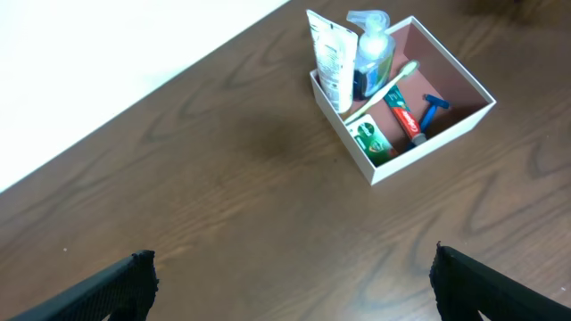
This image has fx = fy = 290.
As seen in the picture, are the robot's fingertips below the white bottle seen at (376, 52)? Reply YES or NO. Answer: YES
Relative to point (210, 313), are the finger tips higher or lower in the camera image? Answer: higher
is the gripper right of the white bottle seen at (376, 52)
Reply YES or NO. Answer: NO
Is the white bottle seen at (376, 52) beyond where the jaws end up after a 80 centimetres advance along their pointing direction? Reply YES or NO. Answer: NO
